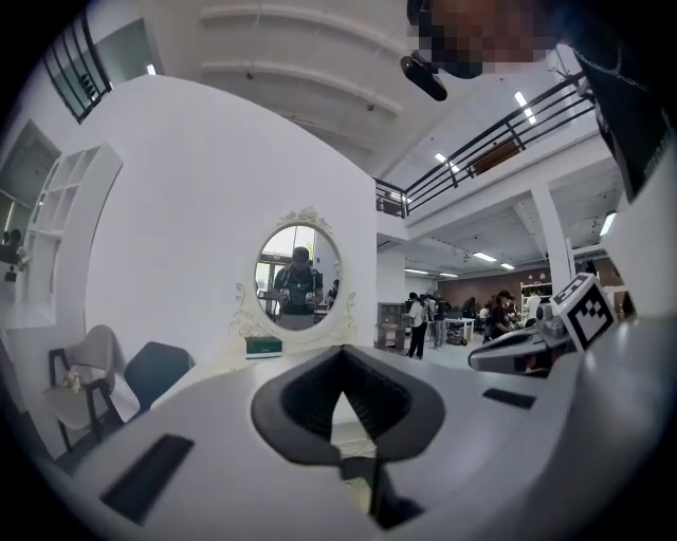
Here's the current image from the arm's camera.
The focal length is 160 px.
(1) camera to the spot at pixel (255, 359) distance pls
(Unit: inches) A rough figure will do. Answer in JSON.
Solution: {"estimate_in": 22}
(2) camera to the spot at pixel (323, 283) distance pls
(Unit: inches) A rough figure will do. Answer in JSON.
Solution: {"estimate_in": 33}
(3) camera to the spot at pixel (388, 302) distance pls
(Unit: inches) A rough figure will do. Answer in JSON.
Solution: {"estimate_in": 136}
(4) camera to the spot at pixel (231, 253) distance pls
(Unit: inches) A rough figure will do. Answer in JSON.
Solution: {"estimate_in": 27}
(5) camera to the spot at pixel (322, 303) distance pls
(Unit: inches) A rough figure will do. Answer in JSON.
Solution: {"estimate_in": 32}
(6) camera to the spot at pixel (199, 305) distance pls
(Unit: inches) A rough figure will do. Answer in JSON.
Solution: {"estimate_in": 24}
